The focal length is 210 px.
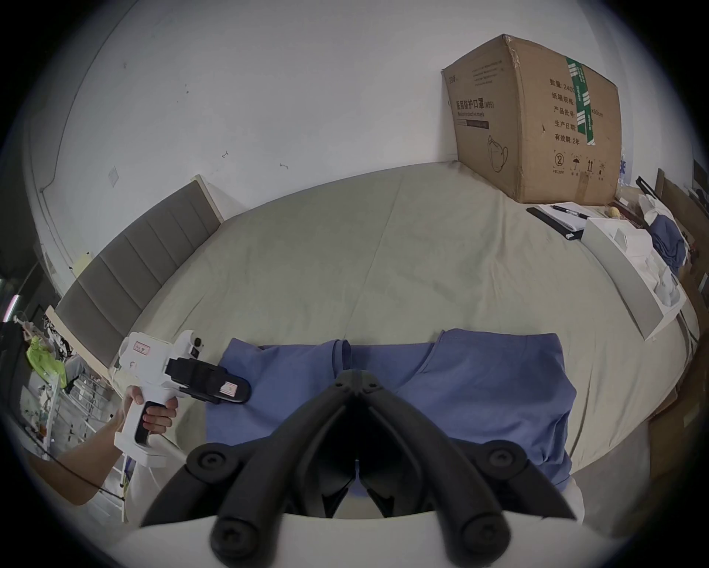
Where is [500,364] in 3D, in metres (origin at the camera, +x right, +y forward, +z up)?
(0.153, 0.176, -0.083)

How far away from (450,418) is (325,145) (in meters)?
1.159

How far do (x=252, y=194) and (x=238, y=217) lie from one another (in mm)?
178

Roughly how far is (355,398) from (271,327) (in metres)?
0.303

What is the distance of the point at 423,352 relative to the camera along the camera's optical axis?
0.777 ft

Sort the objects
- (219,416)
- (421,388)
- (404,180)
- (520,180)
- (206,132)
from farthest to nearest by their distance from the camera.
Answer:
(206,132) > (404,180) > (520,180) > (219,416) > (421,388)

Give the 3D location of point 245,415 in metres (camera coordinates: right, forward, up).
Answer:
(-0.134, 0.206, -0.162)

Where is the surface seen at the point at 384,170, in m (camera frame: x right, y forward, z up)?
(0.149, 0.940, 0.563)

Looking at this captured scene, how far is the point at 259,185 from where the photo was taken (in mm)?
1087

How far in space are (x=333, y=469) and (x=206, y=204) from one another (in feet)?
4.954

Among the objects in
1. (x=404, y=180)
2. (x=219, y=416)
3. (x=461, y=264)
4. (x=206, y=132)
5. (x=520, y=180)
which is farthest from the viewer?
(x=206, y=132)

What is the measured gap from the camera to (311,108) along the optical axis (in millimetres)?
789

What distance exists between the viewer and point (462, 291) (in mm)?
297

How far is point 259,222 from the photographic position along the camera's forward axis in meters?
0.838

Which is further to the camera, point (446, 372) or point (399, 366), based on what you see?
point (399, 366)

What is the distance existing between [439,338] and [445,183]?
62.9 centimetres

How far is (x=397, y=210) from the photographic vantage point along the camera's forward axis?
55.3 centimetres

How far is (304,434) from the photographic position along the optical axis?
58 millimetres

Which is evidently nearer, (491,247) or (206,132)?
(491,247)

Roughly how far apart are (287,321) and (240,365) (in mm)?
115

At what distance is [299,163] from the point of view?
39.21 inches

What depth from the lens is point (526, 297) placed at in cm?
25.2
